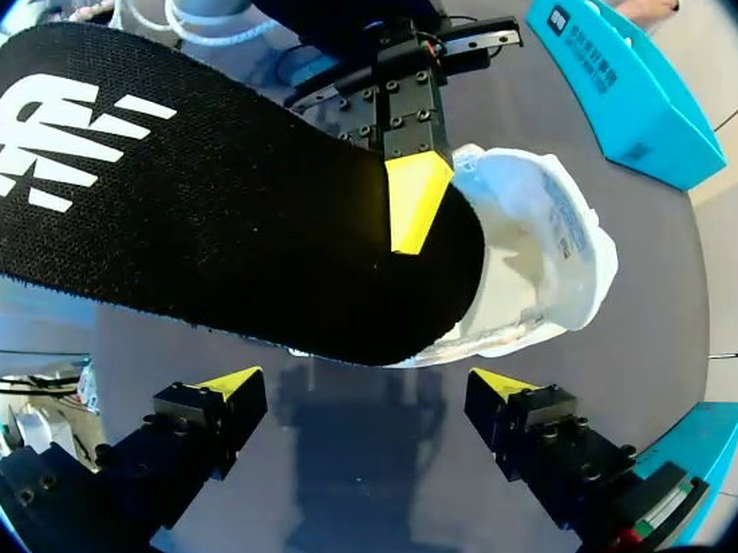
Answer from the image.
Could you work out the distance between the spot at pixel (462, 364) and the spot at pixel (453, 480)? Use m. ~0.108 m
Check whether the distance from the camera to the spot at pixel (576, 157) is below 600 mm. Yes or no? yes
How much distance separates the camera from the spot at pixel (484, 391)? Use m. About 0.090 m from the camera.
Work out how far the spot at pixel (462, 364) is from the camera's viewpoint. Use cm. That's 21.0 cm.
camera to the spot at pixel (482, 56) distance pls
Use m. 0.096 m or so.
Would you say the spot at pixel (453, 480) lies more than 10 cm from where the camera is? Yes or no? yes
